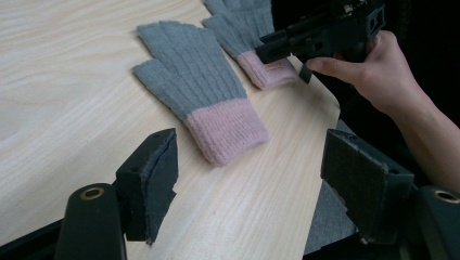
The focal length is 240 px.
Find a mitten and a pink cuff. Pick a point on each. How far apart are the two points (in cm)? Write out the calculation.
Mitten: pixel (189, 77), depth ≈ 22.2 cm
Pink cuff: pixel (224, 125), depth ≈ 20.7 cm
Gap in the image plane ≈ 5.6 cm
Depth gap = 22.2 − 20.7 = 1.5 cm
Total distance = √(gap in the image plane² + depth gap²) = √(5.6² + 1.5²) = 5.8 cm
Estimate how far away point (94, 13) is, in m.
0.213
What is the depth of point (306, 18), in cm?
29.0
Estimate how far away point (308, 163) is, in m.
0.277
